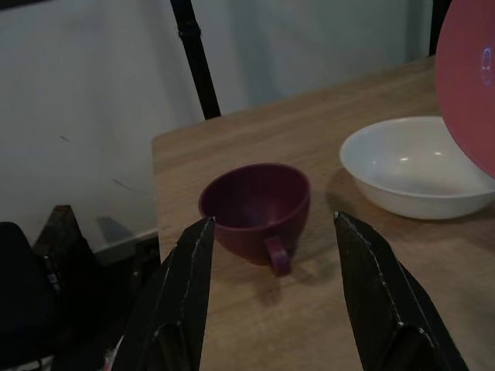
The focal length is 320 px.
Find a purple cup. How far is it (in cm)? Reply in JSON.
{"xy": [257, 204], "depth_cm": 30.6}
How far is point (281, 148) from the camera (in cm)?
46.1
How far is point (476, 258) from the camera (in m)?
0.24
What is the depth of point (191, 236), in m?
0.09
